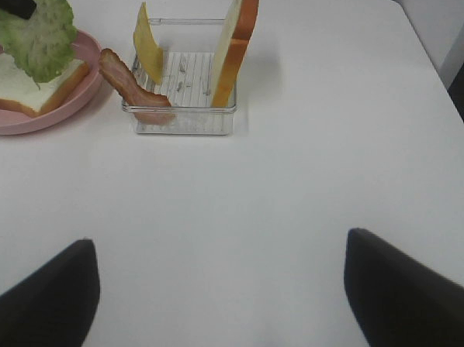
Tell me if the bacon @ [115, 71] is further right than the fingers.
No
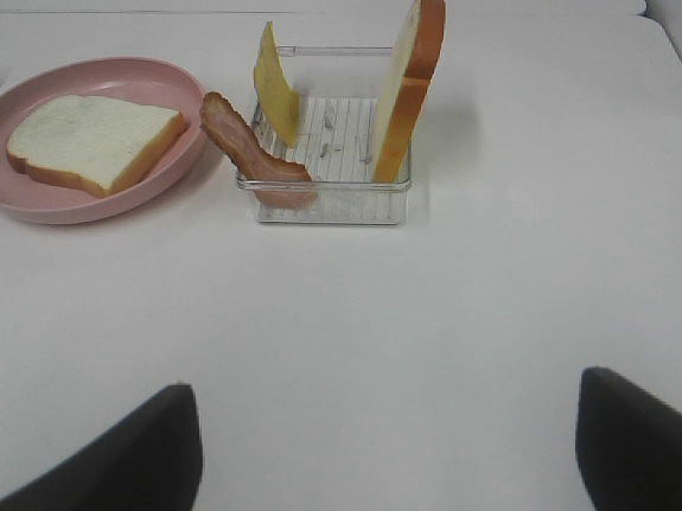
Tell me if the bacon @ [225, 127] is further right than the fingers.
No
